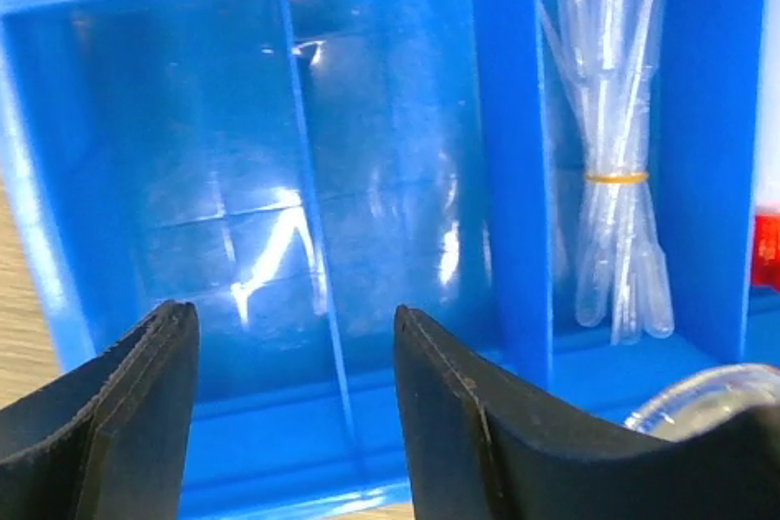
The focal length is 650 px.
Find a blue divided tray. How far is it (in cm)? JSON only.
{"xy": [304, 131], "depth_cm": 26.8}
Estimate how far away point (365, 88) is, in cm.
27.6
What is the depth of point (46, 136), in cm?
20.4
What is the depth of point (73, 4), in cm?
18.1
